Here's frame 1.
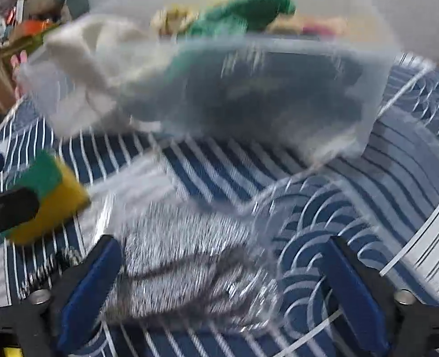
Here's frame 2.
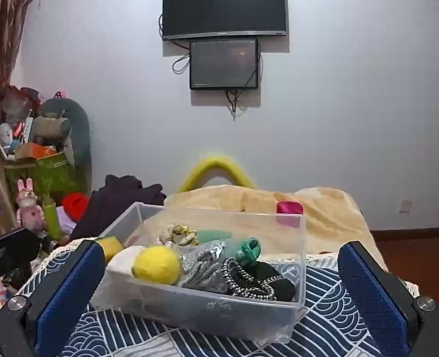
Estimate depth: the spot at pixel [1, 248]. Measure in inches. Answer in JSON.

{"estimate_in": 4.0}

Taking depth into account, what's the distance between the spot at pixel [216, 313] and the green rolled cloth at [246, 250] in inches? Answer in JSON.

{"estimate_in": 3.0}

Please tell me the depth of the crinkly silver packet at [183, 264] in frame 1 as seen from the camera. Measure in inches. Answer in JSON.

{"estimate_in": 5.2}

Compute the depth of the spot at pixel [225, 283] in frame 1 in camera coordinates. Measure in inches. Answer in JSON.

{"estimate_in": 4.9}

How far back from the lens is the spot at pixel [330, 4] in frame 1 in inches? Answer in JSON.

{"estimate_in": 8.1}

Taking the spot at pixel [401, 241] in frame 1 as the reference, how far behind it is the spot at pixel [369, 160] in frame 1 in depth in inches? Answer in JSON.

{"estimate_in": 1.1}

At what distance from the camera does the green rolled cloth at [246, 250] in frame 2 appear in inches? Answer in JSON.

{"estimate_in": 11.4}

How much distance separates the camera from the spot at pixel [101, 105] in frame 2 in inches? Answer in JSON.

{"estimate_in": 67.7}

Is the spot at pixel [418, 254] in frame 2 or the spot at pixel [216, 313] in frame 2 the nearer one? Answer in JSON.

{"estimate": "spot at pixel [216, 313] in frame 2"}

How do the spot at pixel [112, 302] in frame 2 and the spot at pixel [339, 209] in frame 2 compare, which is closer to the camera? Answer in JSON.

{"estimate": "spot at pixel [112, 302] in frame 2"}

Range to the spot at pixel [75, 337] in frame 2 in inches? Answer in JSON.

{"estimate_in": 10.3}

